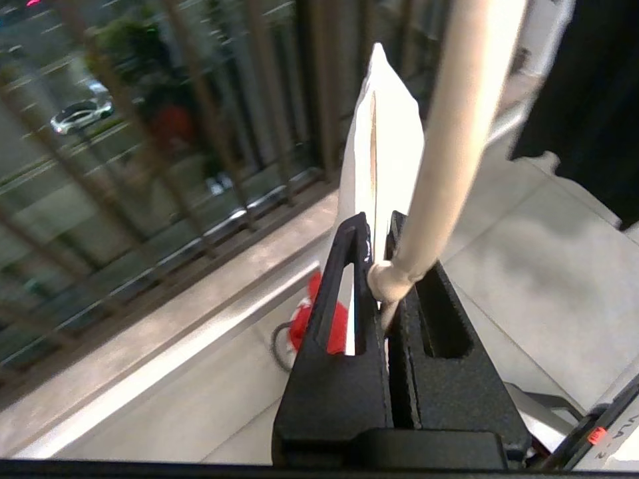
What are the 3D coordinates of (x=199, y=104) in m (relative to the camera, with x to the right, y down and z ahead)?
(-0.228, -0.259, 0.842)

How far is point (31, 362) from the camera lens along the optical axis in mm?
1090

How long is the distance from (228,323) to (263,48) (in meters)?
0.812

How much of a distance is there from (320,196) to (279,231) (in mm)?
158

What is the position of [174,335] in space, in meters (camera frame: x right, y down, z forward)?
(-0.379, 0.251, 1.147)

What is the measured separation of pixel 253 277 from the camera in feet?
3.987

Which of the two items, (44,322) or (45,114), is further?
(44,322)

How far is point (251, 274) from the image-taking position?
1.217 metres

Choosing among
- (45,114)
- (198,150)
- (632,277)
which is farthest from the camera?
(632,277)

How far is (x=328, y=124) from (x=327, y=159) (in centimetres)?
13.0

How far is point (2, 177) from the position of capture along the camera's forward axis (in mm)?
726

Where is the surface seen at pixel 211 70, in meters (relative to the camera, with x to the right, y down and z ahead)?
(-0.202, -0.317, 0.824)

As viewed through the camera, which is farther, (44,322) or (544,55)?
(544,55)

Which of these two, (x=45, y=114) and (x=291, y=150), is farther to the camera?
(x=291, y=150)

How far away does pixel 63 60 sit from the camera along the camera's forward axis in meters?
0.654

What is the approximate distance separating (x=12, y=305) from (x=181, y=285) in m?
0.368

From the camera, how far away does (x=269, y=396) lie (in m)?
1.289

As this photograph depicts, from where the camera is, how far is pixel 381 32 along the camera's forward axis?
3.384ft

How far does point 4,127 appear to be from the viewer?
67.1 cm

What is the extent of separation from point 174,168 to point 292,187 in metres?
0.379

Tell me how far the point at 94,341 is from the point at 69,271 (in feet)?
0.906

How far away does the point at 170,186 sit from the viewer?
3.119 ft

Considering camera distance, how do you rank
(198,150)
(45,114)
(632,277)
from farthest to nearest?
1. (632,277)
2. (198,150)
3. (45,114)
